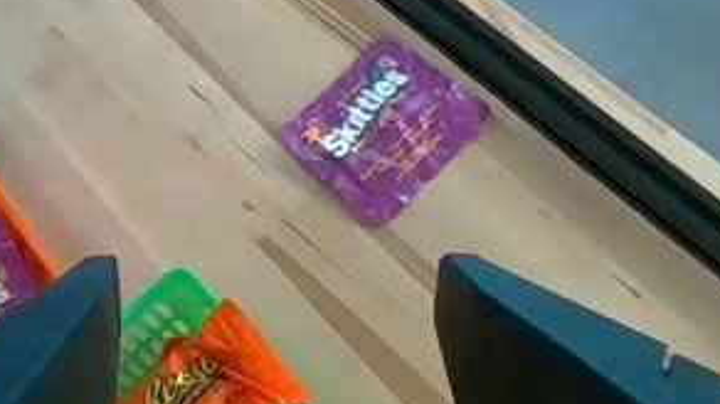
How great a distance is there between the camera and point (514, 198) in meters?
0.40

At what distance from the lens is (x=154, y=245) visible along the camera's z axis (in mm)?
399

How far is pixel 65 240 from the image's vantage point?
402 millimetres

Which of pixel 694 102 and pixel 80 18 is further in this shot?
pixel 694 102

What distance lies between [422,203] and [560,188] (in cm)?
6.5

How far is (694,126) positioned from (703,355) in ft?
3.51

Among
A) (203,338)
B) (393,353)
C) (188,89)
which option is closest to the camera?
(203,338)

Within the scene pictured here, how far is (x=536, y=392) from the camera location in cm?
8.6

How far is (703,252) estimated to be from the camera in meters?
0.39

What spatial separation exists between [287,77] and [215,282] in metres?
0.12

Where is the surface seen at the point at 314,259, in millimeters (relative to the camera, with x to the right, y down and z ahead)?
(-23, 28, 395)

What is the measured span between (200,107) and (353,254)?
116 millimetres

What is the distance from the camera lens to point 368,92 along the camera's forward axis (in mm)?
418

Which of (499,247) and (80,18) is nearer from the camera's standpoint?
(499,247)

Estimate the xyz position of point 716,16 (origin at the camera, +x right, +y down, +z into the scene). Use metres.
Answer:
(0.582, -0.312, 1.433)

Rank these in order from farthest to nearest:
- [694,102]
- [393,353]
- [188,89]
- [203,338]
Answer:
[694,102], [188,89], [393,353], [203,338]

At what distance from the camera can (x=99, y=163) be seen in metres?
0.42

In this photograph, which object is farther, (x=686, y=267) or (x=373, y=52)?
(x=373, y=52)

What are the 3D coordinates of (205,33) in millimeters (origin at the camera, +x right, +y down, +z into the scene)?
(-87, -95, 442)

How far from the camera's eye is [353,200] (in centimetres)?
39.9

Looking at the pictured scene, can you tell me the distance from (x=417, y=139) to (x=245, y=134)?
0.09 metres

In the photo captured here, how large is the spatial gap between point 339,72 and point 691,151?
0.561 ft

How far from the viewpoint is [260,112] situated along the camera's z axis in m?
0.42
